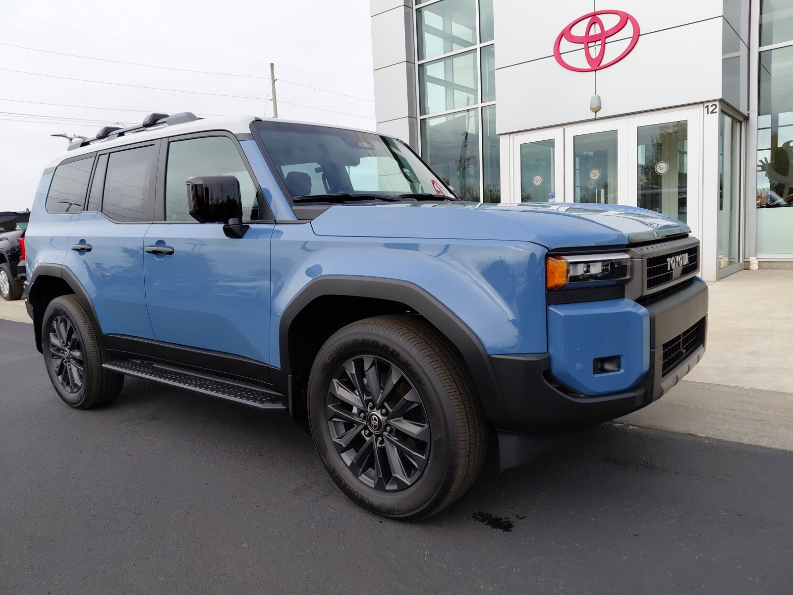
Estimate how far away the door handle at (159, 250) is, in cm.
320.7
